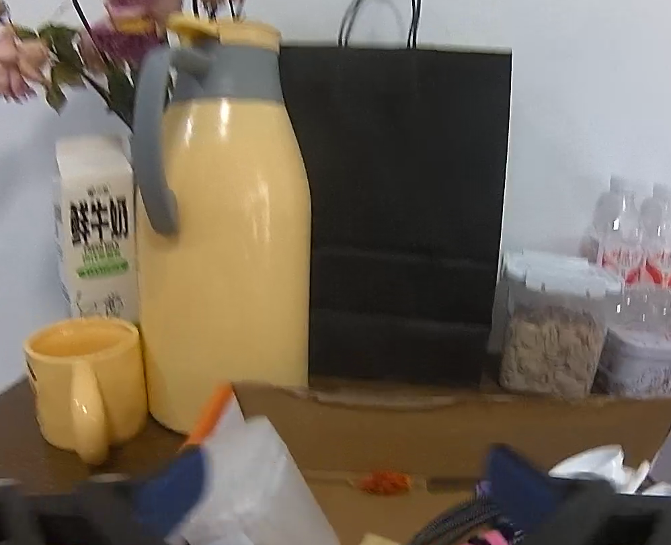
The z-distance from the camera to the surface at column 206, row 418 is 259 mm.
The segment joining the surface at column 470, row 285 and the surface at column 206, row 418 has a length of 294 mm.
The distance from the surface at column 162, row 313 to the surface at column 419, row 293 is 240 mm.
Of the surface at column 162, row 313 and the surface at column 419, row 293, the lower depth value goes to the surface at column 162, row 313.
Of the surface at column 350, row 337 and the surface at column 402, row 430, the one in front from the camera's view is the surface at column 402, row 430.
The estimated depth of the surface at column 470, row 285 from the camera is 465 mm.
Seen from the camera, the surface at column 493, row 191 lies at a depth of 442 mm.
The real-world distance between the surface at column 493, row 191 and the surface at column 402, row 430 is approximately 244 mm.
